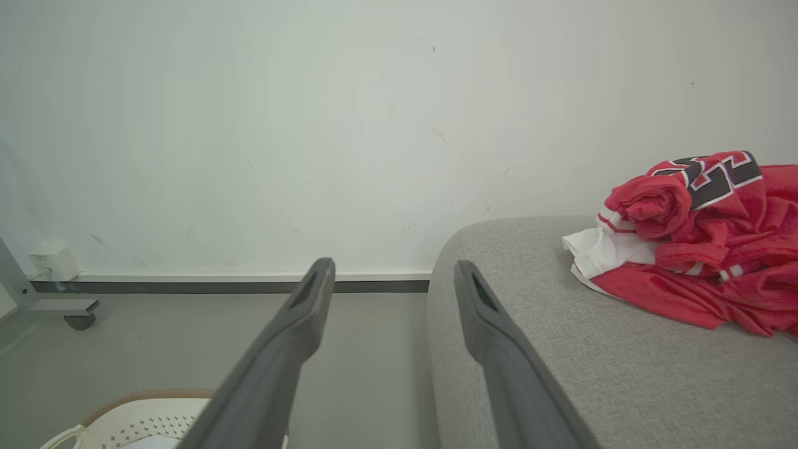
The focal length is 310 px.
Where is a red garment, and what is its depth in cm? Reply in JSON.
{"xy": [711, 204], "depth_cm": 23.8}
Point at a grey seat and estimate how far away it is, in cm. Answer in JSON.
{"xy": [671, 384], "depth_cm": 21.6}
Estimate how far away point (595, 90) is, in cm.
61.1
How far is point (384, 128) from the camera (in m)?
0.66
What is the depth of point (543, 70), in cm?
59.5
